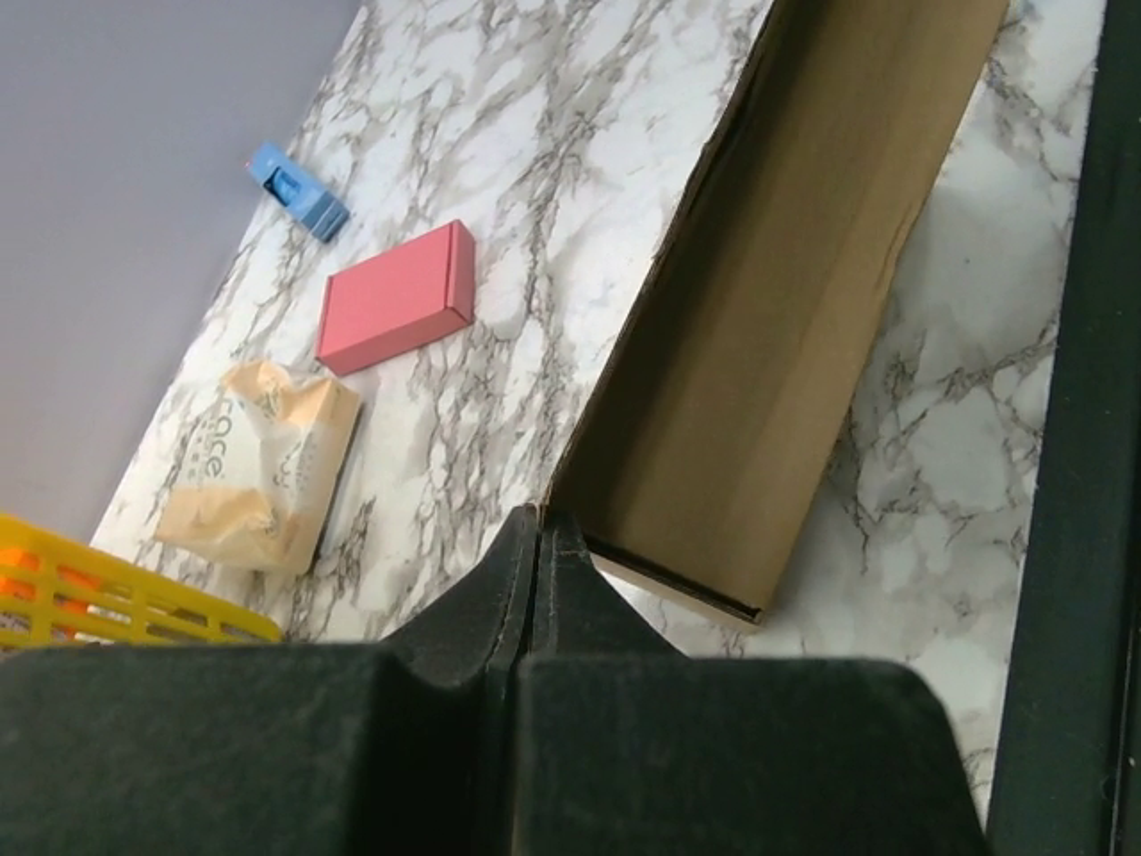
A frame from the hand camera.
Q1. Pushing it toward the image centre, which direction does the wipes packet near (252, 494) go: left or right?
A. right
B. left
A1. A.

Q2. Which way should the camera pan to push the pink box near (398, 302) further from the centre of the view, right or left?
A. right
B. left
A2. A.

